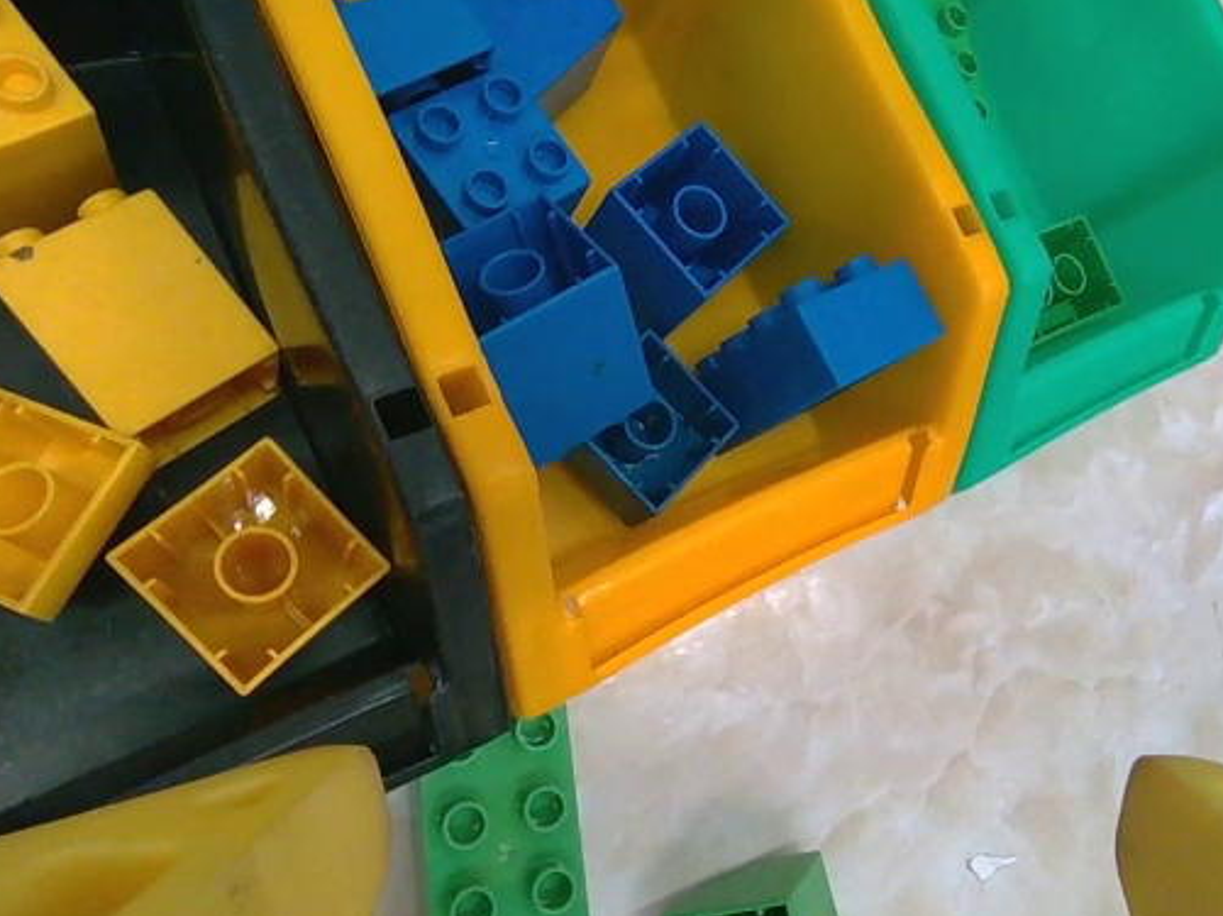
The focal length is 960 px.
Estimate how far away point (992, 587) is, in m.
0.284
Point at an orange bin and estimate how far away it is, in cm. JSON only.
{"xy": [762, 565], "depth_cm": 21.4}
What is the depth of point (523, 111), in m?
0.206
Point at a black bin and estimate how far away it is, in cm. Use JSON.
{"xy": [472, 638], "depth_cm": 16.4}
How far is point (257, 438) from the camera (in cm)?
20.4
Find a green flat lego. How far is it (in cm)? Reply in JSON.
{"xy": [506, 885], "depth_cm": 19.2}
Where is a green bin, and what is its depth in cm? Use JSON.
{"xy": [1153, 323], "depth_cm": 27.6}
